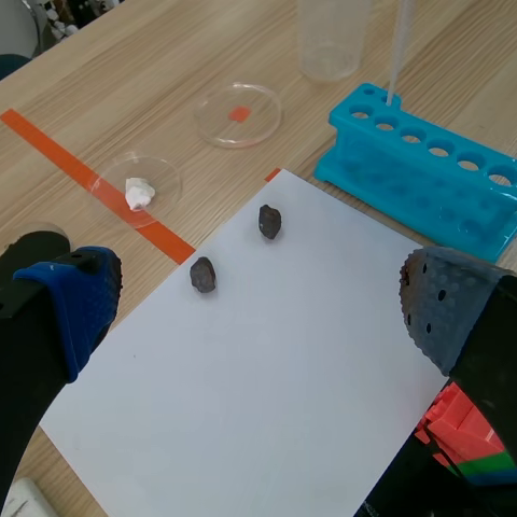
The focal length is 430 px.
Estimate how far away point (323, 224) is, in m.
0.367
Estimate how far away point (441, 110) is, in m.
0.422
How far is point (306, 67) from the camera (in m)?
0.461
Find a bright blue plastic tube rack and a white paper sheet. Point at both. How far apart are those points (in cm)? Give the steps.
Bright blue plastic tube rack: pixel (435, 178), depth ≈ 32.2 cm
White paper sheet: pixel (284, 388), depth ≈ 29.8 cm
Offset across the image ≈ 19.4 cm
Depth offset = 32.2 − 29.8 = 2.4 cm
Distance = √(offset across the image² + depth offset²) = √(19.4² + 2.4²) = 19.5 cm
